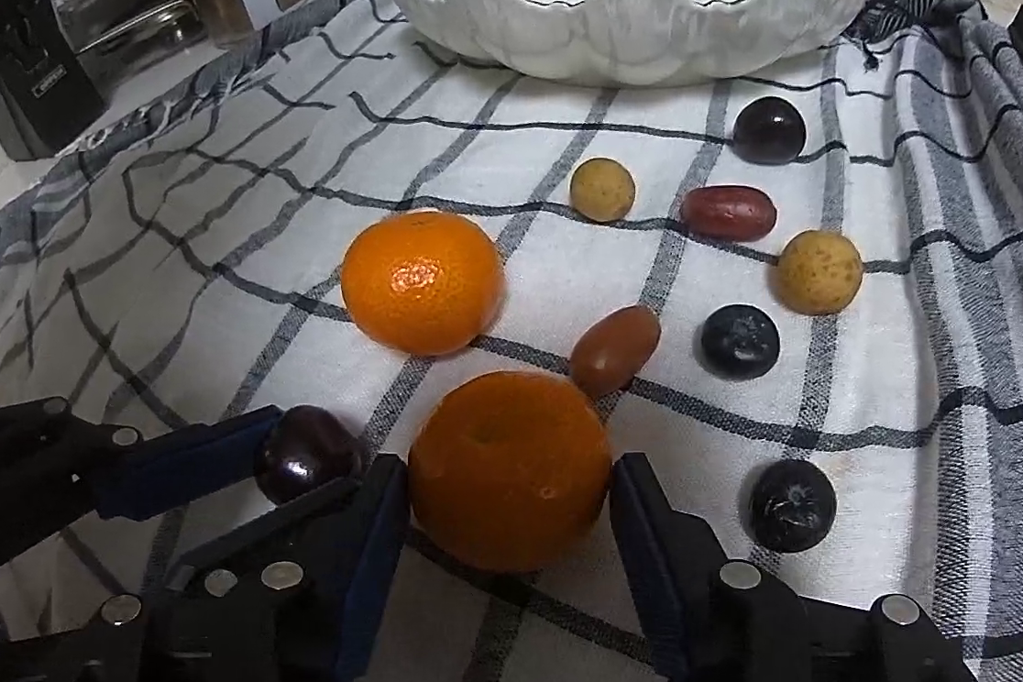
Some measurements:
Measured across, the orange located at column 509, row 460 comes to 1.6 inches.
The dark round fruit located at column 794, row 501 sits 4.4 inches from the camera.
